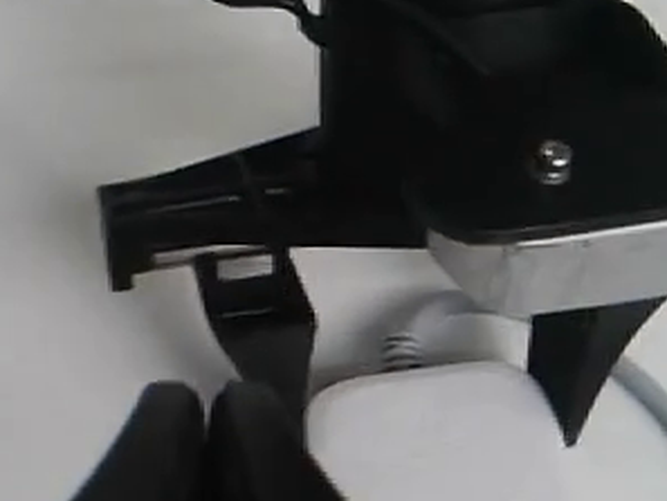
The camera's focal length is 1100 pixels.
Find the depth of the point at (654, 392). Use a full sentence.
Relative to the camera, the point at (654, 392) sits at a depth of 34.7 cm.
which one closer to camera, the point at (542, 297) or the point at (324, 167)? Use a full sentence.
Comparing the point at (542, 297) with the point at (324, 167), the nearer to the camera is the point at (542, 297).
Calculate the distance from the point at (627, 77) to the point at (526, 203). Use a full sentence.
Measured point to point, the point at (627, 77) and the point at (526, 203) are 4.1 cm apart.
